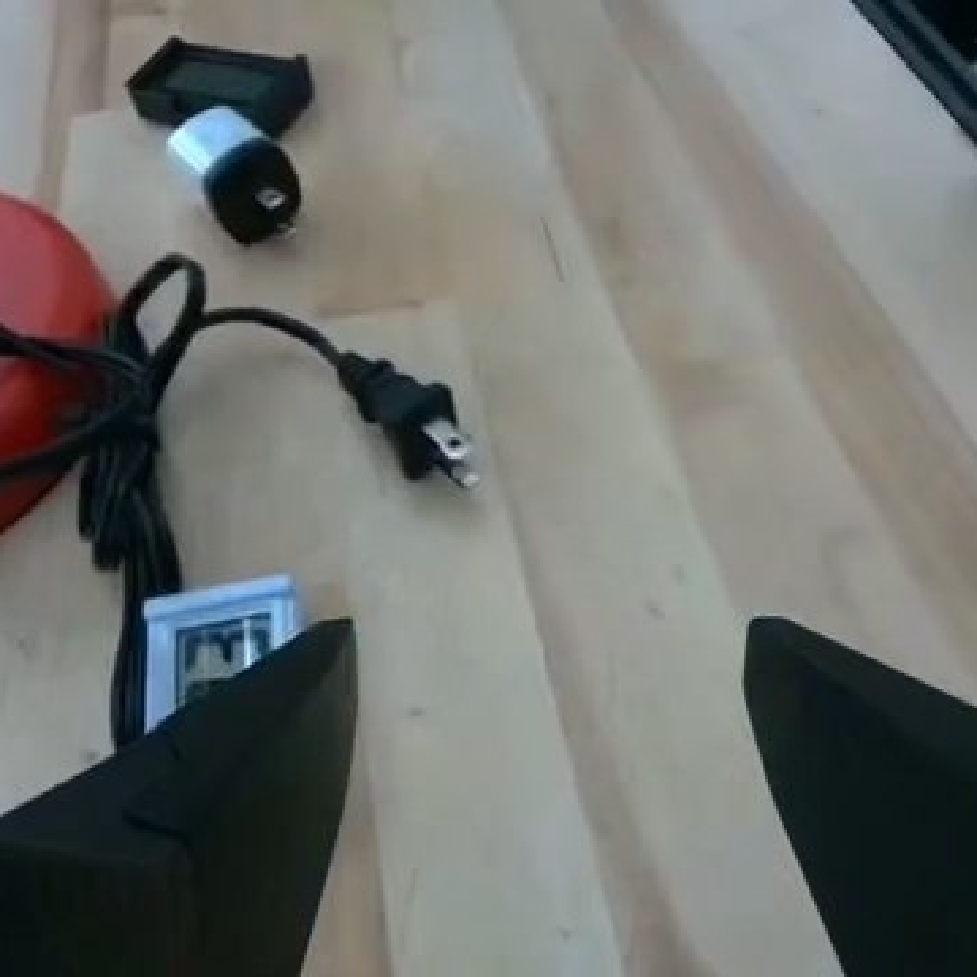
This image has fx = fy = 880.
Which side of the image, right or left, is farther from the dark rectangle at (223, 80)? right
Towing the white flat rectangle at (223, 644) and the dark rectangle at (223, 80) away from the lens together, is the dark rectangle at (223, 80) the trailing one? no
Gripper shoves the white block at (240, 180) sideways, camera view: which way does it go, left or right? left
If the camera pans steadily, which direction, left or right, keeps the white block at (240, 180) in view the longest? left
